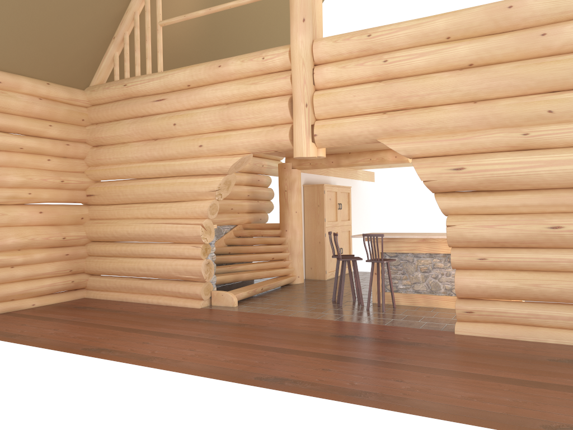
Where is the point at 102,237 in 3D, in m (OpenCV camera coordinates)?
(-3.79, 0.47, 10.24)

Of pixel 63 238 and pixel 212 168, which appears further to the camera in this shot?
pixel 63 238

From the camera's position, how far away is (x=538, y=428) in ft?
12.6

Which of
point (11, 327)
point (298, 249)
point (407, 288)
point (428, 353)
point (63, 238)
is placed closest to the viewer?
point (428, 353)

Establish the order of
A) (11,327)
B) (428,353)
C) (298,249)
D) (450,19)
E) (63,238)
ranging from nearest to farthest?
(428,353) → (450,19) → (11,327) → (63,238) → (298,249)

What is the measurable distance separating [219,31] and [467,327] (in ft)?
30.1

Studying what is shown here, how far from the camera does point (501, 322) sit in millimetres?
6640

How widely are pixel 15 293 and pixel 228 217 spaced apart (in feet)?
15.5

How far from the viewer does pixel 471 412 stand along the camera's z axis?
13.7ft

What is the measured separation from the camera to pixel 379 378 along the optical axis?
5.07 meters

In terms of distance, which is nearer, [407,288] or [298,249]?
[407,288]

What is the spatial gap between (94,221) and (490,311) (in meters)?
7.90

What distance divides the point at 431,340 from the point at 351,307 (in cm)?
247

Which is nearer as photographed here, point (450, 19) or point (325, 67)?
point (450, 19)

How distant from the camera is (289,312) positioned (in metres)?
8.53

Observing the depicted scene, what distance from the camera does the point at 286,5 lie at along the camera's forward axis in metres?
13.4

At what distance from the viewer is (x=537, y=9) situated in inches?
251

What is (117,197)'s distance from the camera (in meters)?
10.2

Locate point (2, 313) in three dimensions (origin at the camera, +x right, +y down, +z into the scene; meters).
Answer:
(-5.13, 1.77, 8.97)

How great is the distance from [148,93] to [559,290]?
787 cm

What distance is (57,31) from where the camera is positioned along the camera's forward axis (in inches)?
366

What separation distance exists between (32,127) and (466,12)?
308 inches

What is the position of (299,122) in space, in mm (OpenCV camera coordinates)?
(201, -1480, 7931)
